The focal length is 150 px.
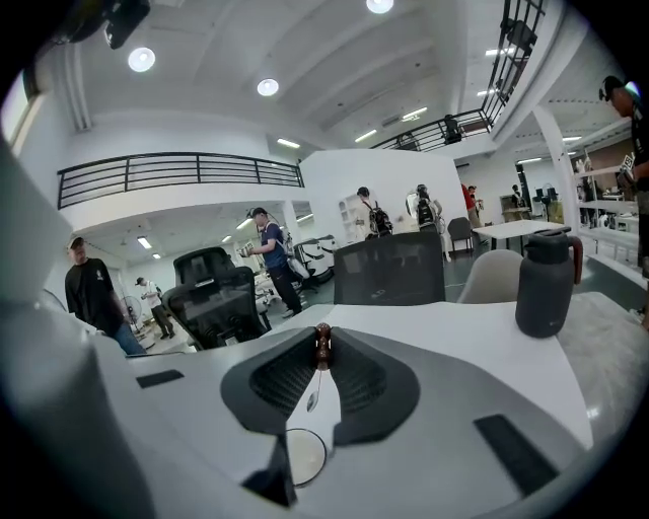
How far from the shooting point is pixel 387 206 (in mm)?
3176

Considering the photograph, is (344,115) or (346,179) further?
(344,115)

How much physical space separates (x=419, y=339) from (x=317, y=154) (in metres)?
4.753

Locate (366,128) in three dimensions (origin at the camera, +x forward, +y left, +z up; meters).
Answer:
(4.529, -1.498, 4.717)

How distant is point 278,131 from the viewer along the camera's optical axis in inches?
153.38

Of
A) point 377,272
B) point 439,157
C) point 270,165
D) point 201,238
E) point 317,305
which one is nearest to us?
point 377,272

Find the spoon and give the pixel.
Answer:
(311, 402)

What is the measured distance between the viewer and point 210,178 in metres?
2.689

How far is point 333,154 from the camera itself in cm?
361.7

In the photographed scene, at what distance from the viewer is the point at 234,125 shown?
3.124m

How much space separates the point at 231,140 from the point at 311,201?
9.201 ft

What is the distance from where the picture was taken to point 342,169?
3568 millimetres

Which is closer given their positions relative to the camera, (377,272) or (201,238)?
(377,272)

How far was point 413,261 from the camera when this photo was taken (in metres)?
0.512

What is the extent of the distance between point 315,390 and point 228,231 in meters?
5.472

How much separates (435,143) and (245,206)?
5.370m

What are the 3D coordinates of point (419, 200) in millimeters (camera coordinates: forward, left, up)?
(2268, -1582, 963)

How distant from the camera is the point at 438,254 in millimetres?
456

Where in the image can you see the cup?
(299,457)
